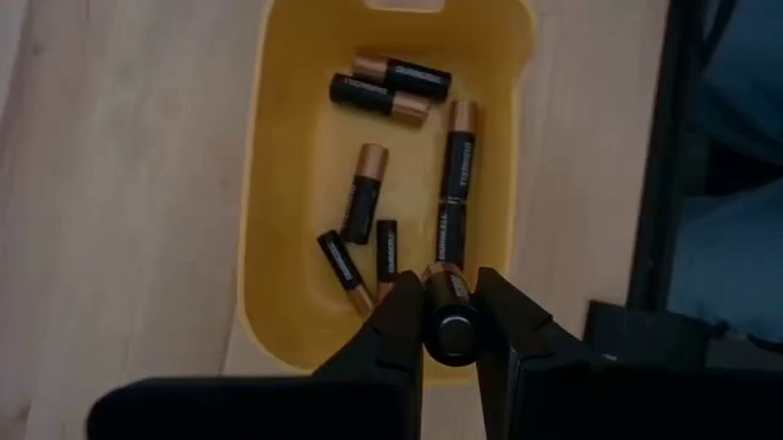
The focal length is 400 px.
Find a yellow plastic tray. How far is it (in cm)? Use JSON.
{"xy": [469, 40], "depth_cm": 17.8}
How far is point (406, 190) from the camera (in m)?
0.20
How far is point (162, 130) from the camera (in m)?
0.20
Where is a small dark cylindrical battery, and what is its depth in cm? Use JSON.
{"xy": [409, 77], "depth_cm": 19.0}
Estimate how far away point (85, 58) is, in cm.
20.2
